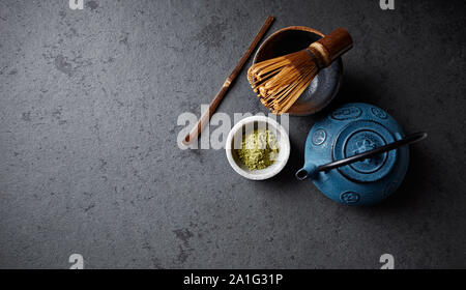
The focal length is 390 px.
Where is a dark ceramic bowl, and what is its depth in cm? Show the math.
Position in the image: (321, 80)
Edge pixels: (279, 30), (327, 104)
Span in pixels = √((327 − 279)² + (104 − 30)²) = 88 px
Actual span ≈ 9.9 cm
Distance = focal length × actual span / span in pixels = 390 × 9.9 / 88 = 43.9 cm
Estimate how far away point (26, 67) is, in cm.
51.6
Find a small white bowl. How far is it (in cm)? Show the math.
Position in the image: (246, 128)
Edge pixels: (228, 136), (288, 157)
Span in pixels = √((288 − 228)² + (157 − 136)²) = 64 px
Actual span ≈ 7.5 cm
Distance = focal length × actual span / span in pixels = 390 × 7.5 / 64 = 45.7 cm
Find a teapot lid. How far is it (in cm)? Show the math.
Position in the image: (361, 144)
Edge pixels: (353, 121), (375, 180)
Span in pixels = √((375 − 353)² + (180 − 121)²) = 63 px
Actual span ≈ 6.5 cm
Distance = focal length × actual span / span in pixels = 390 × 6.5 / 63 = 40.2 cm
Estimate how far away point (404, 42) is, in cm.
49.6
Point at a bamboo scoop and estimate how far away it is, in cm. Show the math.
Position in the image: (227, 85)
Edge pixels: (186, 145), (272, 17)
Span in pixels = √((272 − 186)² + (145 − 17)²) = 154 px
Actual span ≈ 19.4 cm
Distance = focal length × actual span / span in pixels = 390 × 19.4 / 154 = 49.1 cm
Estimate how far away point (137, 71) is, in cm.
50.9
